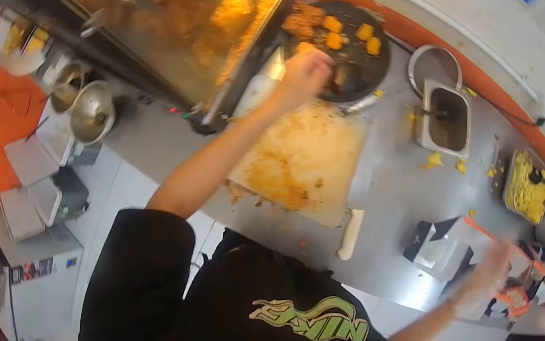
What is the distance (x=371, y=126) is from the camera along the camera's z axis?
58.9 cm

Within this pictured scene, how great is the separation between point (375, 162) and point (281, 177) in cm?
24.0

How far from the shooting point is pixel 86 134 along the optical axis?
0.594m

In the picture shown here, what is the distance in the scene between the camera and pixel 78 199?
4.459 ft

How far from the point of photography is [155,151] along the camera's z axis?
67.5 centimetres

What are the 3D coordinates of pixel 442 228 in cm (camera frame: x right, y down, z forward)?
(41.2, 14.9, 49.0)

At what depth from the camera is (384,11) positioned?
0.523 m

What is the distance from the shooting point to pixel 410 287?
0.572 meters

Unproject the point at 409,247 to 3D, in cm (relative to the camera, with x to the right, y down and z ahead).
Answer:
(36.7, 21.4, 57.4)

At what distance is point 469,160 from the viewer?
578 mm

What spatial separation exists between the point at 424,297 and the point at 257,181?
0.621 meters

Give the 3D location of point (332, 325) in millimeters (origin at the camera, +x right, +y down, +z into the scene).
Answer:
(73, 189, 252)

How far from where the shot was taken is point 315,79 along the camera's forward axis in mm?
392

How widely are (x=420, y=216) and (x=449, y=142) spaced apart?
0.217m

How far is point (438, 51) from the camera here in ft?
1.735

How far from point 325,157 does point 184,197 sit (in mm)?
356

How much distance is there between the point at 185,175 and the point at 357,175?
0.407 m
